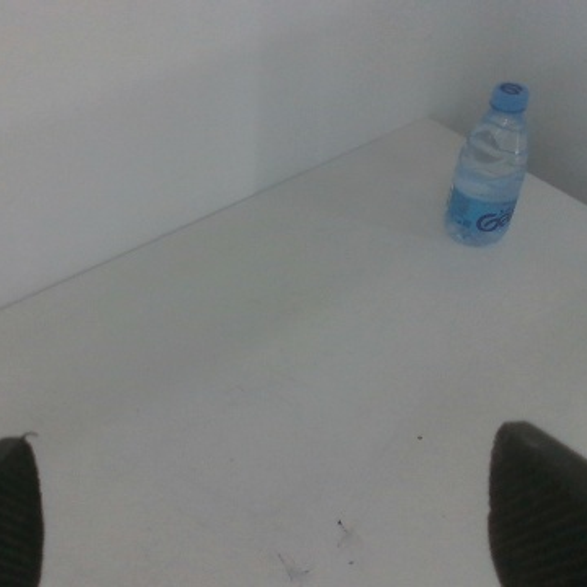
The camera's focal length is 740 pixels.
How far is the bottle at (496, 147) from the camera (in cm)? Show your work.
True span: about 16.5 cm
Opposite edges: (469, 245), (514, 83)
Apparent span = sqrt((514 - 469)^2 + (245 - 83)^2) = 168 px
Depth = focal length * true span / apparent span = 740 * 16.5 / 168 = 72.7 cm
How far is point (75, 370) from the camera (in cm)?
64.7
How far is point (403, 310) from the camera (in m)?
0.689
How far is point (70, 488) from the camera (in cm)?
56.3
